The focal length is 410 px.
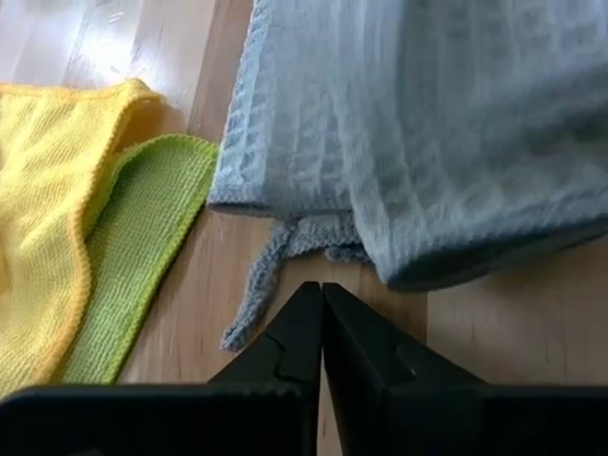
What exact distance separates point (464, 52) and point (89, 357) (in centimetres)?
13.7

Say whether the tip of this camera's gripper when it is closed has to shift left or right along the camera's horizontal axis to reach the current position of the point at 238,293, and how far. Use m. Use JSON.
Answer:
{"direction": "left", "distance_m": 0.026}

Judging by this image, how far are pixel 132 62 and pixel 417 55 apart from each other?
0.472 ft

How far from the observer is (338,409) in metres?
0.08

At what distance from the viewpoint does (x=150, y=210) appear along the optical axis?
0.460 feet

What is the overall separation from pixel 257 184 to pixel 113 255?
7.3cm

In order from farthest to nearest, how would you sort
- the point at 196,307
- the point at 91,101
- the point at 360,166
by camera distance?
the point at 91,101 → the point at 196,307 → the point at 360,166

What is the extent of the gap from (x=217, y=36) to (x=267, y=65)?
0.07 meters

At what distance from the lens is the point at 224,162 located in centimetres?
10.2

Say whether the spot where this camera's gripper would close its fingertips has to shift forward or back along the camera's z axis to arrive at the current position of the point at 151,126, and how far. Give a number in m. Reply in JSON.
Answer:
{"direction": "forward", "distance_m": 0.049}

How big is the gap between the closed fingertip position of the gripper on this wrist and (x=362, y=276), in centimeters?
1.2

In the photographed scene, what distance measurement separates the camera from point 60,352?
0.13m

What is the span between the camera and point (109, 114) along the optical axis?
0.16 meters

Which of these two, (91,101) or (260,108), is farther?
(91,101)

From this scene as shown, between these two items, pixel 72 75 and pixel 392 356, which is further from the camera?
pixel 72 75

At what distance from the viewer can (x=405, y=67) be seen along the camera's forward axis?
0.09 metres

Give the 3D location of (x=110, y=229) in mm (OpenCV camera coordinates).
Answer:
(-69, 1, 143)

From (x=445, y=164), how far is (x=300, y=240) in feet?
0.16

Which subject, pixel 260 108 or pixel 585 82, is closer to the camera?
pixel 585 82

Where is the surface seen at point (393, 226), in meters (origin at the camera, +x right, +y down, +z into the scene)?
(0.018, 0.000, 0.082)

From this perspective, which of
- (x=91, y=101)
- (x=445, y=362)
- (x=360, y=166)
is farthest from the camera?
(x=91, y=101)

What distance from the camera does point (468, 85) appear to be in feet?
0.28

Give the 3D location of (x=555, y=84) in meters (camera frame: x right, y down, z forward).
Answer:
(0.047, -0.027, 0.078)

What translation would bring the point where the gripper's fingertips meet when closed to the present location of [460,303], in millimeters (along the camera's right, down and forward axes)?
(31, -2, -11)

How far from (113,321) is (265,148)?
8.0 cm

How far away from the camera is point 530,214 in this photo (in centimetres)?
7.6

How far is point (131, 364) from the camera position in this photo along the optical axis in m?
0.13
